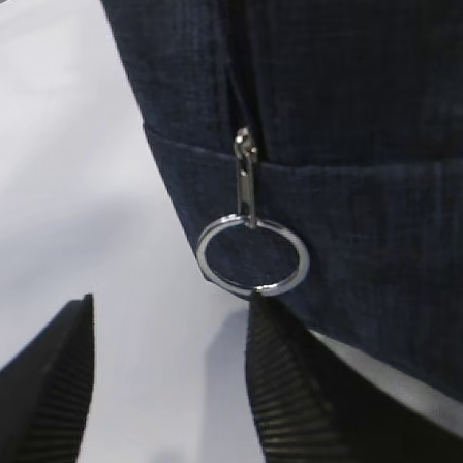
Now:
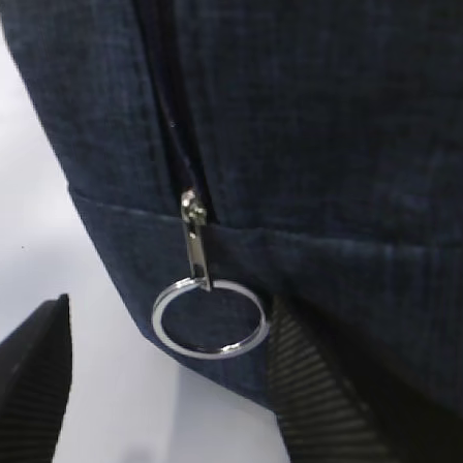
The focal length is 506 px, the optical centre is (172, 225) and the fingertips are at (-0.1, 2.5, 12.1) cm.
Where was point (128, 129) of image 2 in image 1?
[196, 66]
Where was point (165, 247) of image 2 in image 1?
[222, 185]
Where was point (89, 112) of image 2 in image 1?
[162, 49]
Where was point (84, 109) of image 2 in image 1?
[158, 46]
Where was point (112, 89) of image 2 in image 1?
[184, 25]
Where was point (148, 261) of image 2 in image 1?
[207, 198]
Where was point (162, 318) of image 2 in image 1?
[206, 252]
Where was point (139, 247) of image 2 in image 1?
[199, 184]
